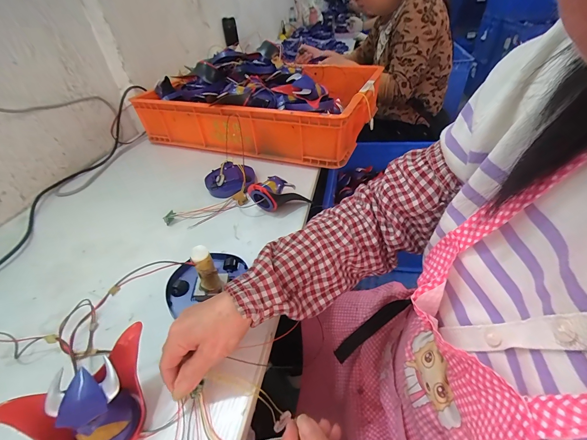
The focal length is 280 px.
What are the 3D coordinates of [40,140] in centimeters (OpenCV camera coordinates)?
(-53.9, -17.0, 60.1)

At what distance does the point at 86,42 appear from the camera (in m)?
0.651

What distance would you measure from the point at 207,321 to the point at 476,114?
309 millimetres

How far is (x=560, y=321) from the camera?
0.170 meters

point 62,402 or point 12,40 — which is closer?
point 62,402

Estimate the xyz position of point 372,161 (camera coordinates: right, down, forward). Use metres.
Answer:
(0.297, -0.218, 1.058)

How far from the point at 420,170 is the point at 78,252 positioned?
0.540 m

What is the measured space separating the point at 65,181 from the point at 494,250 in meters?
0.823

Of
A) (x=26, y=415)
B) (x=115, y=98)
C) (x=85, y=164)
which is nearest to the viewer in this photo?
(x=26, y=415)

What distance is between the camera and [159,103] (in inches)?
27.39

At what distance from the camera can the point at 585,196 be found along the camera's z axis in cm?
17.1

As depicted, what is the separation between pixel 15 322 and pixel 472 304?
56.1 centimetres

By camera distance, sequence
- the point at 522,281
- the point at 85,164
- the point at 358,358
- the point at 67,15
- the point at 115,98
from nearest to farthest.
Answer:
the point at 522,281, the point at 358,358, the point at 67,15, the point at 85,164, the point at 115,98

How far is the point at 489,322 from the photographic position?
230 mm

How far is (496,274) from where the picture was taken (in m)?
0.229

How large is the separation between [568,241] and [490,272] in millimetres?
65

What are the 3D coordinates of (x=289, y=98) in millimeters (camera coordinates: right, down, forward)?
(-9, -290, 673)

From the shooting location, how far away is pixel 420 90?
0.977m

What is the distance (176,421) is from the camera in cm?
28.7

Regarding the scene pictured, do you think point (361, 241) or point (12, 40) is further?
point (12, 40)

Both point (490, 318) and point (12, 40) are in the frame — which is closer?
point (490, 318)

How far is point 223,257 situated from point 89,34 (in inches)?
25.61

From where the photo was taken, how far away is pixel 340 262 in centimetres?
33.0
